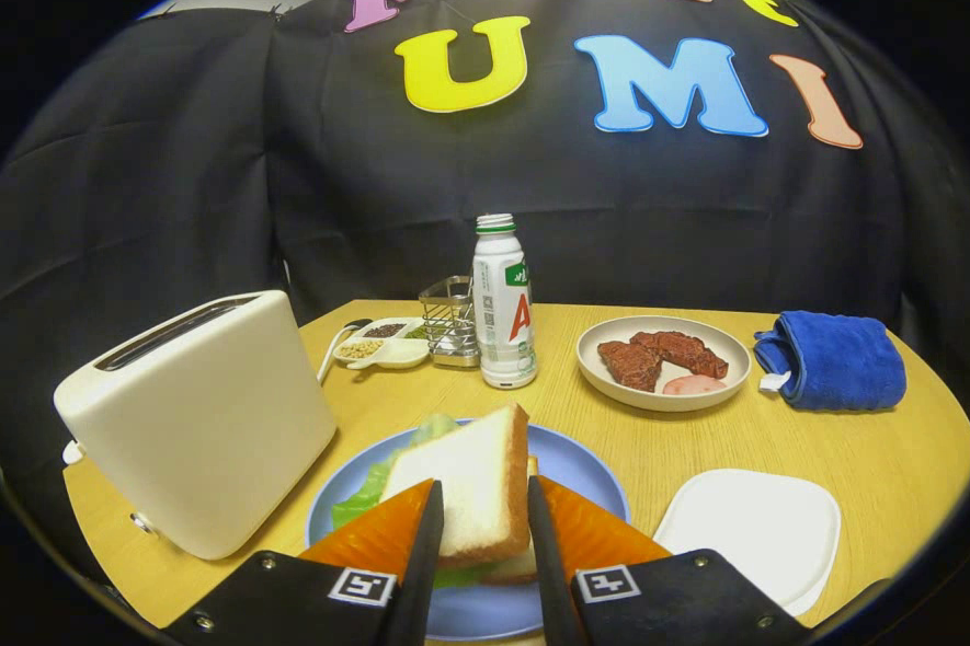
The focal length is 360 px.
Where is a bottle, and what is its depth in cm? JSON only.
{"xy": [500, 286], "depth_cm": 33.7}
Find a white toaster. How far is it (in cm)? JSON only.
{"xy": [193, 410], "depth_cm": 15.9}
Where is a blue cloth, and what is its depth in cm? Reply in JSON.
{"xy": [792, 346], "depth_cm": 27.5}
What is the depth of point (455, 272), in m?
0.759
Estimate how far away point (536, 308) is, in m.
0.675
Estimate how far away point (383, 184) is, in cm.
72.8
